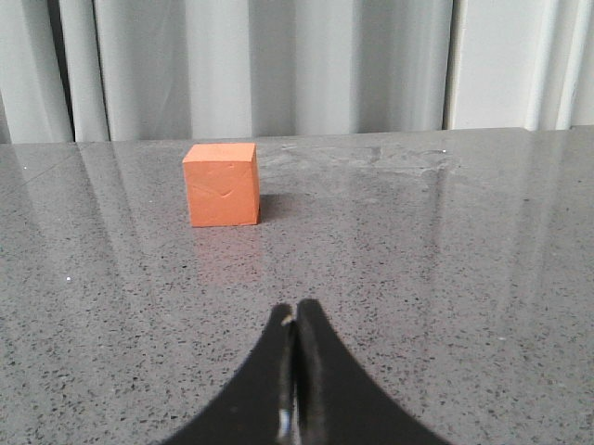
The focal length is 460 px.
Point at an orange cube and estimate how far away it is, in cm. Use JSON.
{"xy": [219, 171], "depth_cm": 39.6}
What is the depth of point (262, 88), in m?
0.71
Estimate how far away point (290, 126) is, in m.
0.73
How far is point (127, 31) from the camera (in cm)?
66.9
